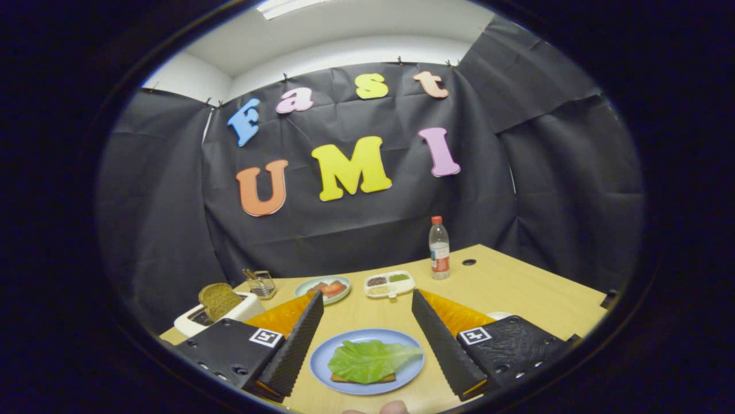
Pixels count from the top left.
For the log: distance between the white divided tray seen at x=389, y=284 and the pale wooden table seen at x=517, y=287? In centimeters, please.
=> roughly 40.3 centimeters
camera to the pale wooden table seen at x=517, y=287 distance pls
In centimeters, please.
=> roughly 33.2 centimeters
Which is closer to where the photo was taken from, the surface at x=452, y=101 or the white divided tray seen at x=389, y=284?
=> the white divided tray seen at x=389, y=284
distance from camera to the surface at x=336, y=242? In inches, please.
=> roughly 34.1 inches
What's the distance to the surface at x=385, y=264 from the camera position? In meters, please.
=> roughly 0.880 meters
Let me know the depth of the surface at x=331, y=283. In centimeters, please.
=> roughly 62.8 centimeters
